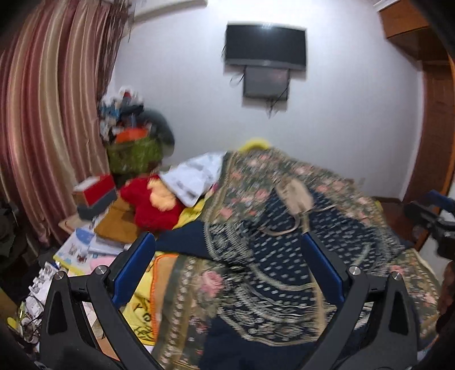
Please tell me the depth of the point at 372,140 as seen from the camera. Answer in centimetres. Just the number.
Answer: 137.7
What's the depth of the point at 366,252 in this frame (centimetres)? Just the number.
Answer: 34.3
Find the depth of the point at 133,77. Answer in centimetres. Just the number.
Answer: 148.8
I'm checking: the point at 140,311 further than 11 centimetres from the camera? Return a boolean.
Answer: True
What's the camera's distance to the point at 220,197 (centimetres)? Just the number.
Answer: 67.7
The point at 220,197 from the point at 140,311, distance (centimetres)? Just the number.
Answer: 49.3
